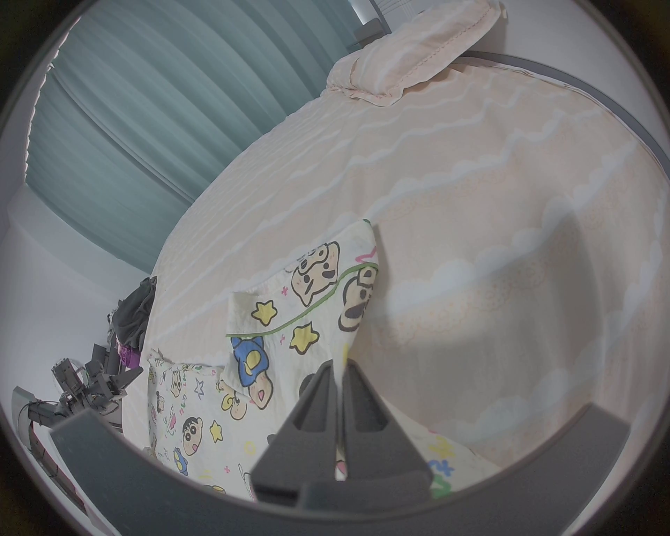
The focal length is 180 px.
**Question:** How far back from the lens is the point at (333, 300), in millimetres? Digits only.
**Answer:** 105

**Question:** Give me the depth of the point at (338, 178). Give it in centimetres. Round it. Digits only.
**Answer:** 19

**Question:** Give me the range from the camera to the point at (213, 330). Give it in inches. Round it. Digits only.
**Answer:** 7

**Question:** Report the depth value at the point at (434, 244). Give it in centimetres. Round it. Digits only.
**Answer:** 10

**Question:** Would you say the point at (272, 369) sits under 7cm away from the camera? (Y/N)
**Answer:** N

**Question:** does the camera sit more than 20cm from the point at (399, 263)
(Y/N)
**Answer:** N

